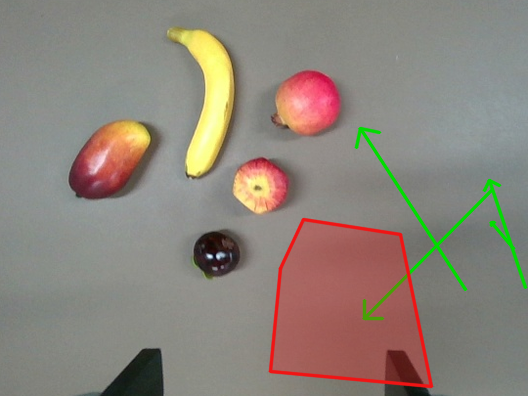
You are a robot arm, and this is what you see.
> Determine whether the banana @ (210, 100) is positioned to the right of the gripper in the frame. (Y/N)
N.
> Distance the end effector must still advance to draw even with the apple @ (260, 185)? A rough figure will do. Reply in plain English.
Looks like 0.30 m.
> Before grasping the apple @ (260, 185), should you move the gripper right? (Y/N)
N.
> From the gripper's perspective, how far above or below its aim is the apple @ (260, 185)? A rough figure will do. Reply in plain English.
Roughly 0.09 m up.
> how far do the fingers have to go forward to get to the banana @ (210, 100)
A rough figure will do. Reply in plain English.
0.32 m or so.
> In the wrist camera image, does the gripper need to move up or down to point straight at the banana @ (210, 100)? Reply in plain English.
Up, toward the banana @ (210, 100).
